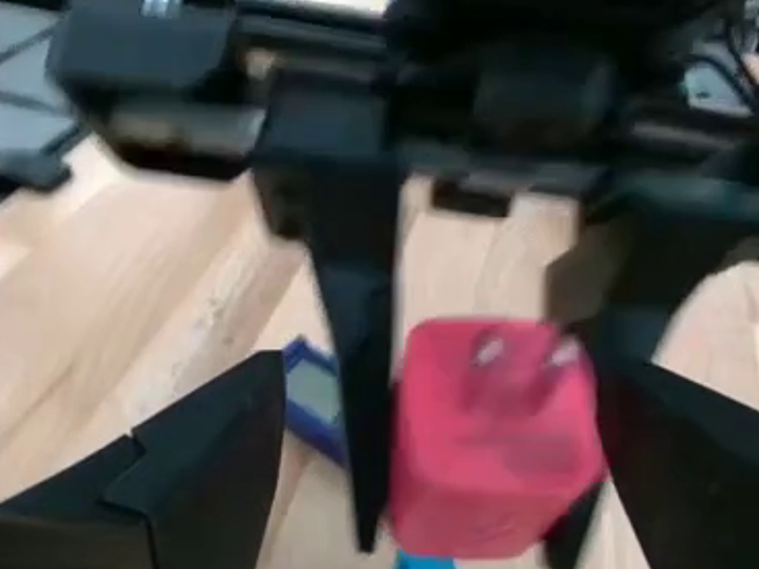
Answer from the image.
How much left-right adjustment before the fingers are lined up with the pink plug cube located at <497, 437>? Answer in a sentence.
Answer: My estimate is 9 mm right.
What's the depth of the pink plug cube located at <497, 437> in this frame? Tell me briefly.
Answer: Approximately 105 mm.
